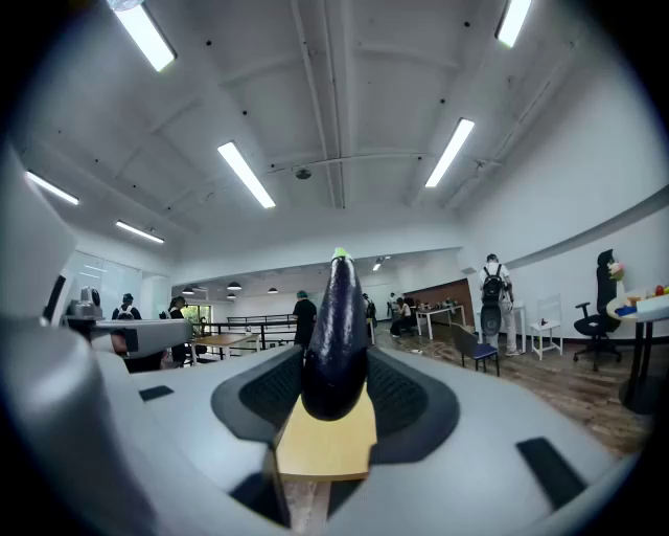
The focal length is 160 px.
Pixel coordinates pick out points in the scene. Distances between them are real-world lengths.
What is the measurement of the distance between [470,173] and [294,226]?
413.2 cm

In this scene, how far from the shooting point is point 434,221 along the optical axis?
11.424 feet

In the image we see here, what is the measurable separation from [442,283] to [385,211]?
10.681ft

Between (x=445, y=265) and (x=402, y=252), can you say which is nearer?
(x=402, y=252)

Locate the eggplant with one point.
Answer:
(338, 334)

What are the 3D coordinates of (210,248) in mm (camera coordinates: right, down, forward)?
(-3549, -572, 3741)

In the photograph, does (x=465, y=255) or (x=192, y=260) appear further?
(x=192, y=260)

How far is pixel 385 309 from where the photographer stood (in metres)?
6.250

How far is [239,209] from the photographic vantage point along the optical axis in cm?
357.5

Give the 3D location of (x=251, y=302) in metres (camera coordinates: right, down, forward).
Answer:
(-3.676, 1.430, 6.259)

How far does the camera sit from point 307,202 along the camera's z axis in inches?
142.97

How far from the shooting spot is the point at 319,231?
362.6 centimetres

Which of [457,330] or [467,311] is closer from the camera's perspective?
[457,330]

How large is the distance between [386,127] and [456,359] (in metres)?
4.068

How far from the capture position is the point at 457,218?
3453 millimetres

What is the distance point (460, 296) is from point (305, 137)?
17.985ft

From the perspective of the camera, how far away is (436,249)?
3.343 m

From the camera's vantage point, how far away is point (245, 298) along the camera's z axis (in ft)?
20.589
